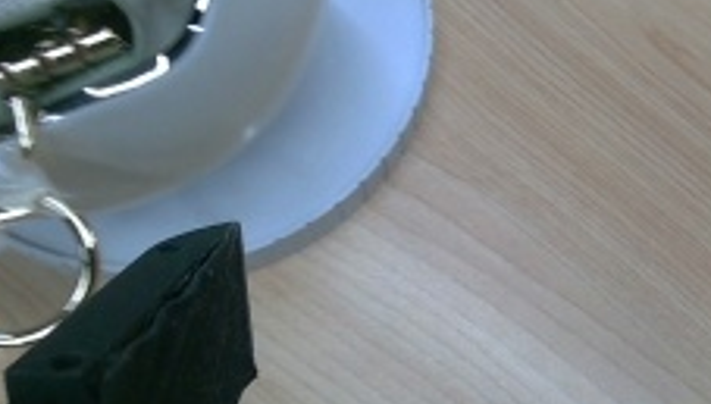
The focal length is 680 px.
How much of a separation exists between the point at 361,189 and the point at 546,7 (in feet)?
0.330

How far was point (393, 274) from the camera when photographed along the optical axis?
21.2 cm

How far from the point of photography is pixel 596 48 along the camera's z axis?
0.236 m

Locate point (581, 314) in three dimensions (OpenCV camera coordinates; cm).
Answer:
(7.0, 3.5, 20.3)

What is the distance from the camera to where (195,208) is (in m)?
0.211

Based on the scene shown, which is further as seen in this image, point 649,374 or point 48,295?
point 48,295

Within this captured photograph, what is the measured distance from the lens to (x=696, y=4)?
240mm

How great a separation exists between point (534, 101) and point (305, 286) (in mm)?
99

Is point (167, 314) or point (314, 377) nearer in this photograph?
point (167, 314)

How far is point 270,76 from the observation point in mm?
161

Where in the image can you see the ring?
(1,267)

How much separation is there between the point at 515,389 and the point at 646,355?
1.67 inches

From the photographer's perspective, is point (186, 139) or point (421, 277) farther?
point (421, 277)

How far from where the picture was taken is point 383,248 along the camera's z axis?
0.215 metres

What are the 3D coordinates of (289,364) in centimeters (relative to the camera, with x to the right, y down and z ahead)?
(-1.8, 4.8, 20.5)

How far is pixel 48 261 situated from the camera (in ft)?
0.683

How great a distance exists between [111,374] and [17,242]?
0.161 metres

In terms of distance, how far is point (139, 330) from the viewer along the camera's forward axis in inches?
2.88
